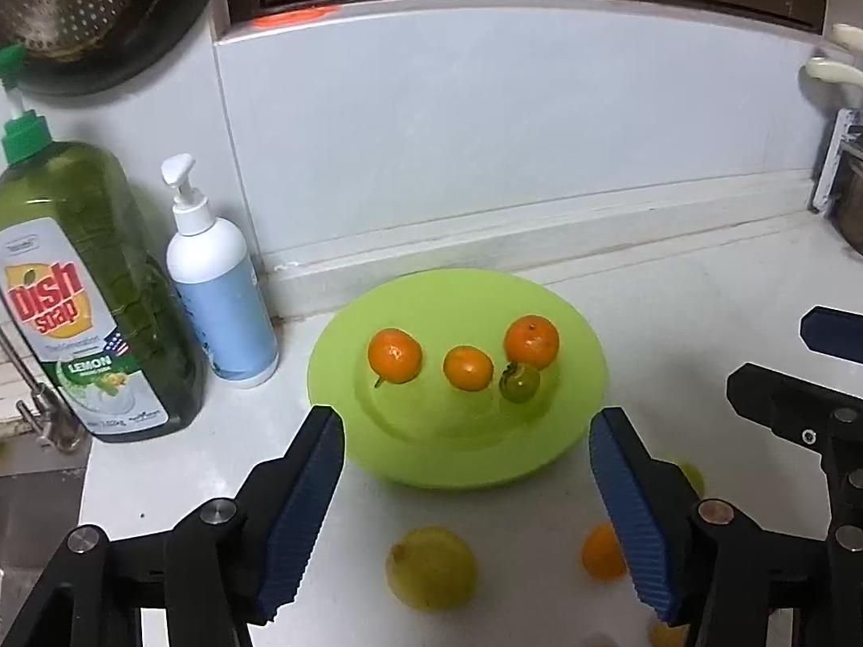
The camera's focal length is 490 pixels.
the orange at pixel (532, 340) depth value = 36 centimeters.
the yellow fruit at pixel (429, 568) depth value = 21 centimeters.
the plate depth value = 33 centimeters.
